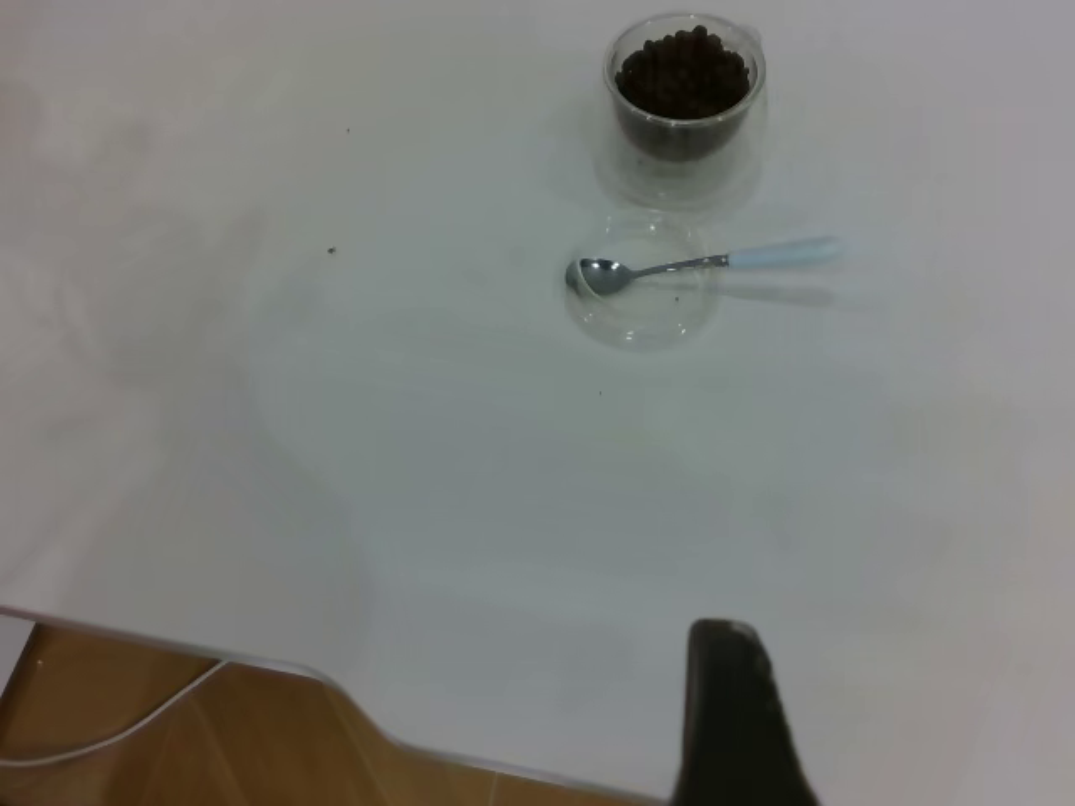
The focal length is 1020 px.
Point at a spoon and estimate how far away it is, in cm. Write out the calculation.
Position in the image: (607, 276)
Opposite edges: (566, 279), (839, 255)
Span in the image = √((839 − 566)² + (279 − 255)²) = 274 px
Real span ≈ 15.6 cm
Depth = focal length × real span / span in the image = 1020 × 15.6 / 274 = 58.1 cm
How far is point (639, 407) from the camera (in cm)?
54.4
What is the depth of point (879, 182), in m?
0.612
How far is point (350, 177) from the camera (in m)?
0.635
